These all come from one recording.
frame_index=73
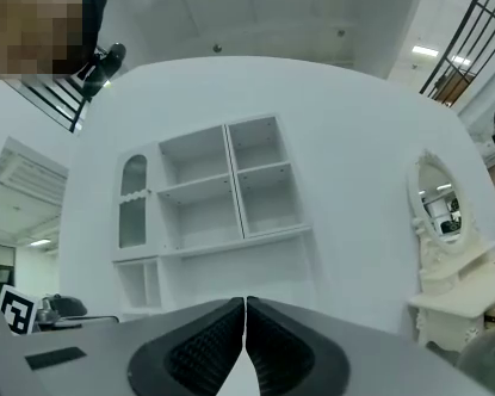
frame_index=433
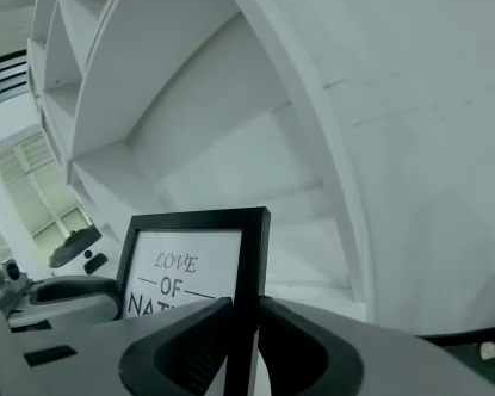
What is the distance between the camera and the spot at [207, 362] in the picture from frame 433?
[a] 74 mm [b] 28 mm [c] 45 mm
a
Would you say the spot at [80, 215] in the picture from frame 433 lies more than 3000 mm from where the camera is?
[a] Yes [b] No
a
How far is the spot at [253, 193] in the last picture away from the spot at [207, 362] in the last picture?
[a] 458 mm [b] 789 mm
a
